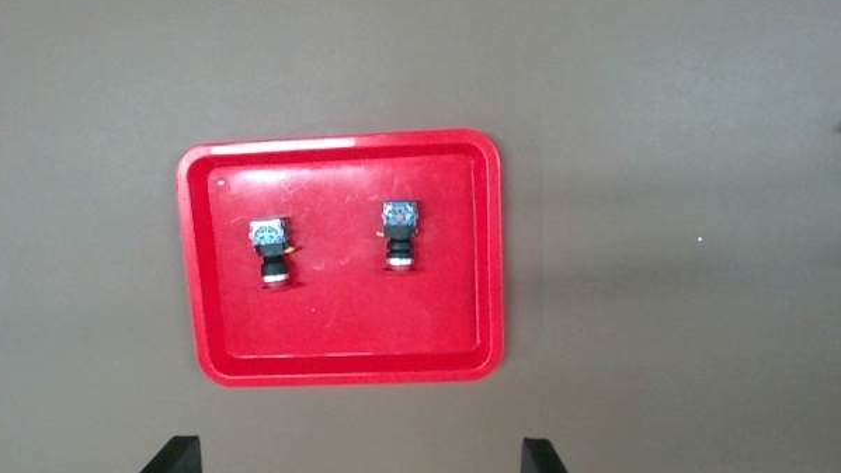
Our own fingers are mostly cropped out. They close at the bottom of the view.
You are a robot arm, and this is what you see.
the red tray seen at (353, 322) approach depth from the jaw tips: 44.6 cm.
the red tray horizontal side vs hand: Left.
